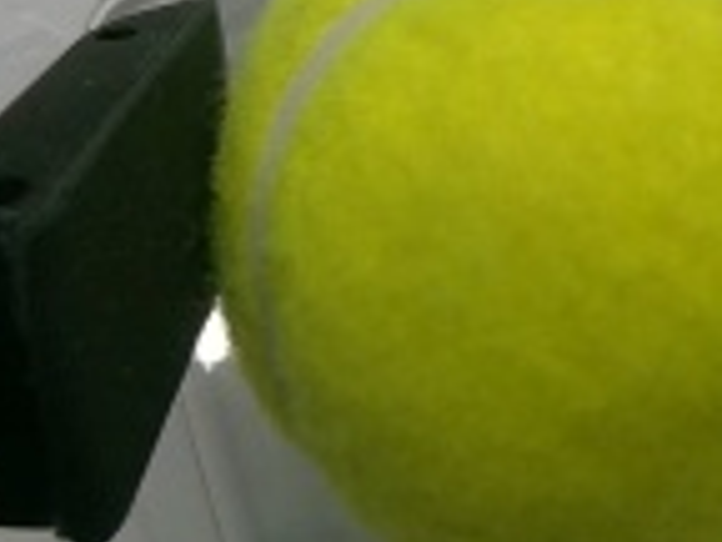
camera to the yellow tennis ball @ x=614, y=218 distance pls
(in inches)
Roughly 2.8 in.
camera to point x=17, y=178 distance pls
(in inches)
Roughly 3.1 in.
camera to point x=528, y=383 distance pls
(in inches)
Roughly 3.0 in.
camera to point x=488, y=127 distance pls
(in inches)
Roughly 3.0 in.
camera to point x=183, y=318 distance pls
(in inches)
Roughly 3.8 in.
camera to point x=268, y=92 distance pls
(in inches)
Roughly 3.4 in.
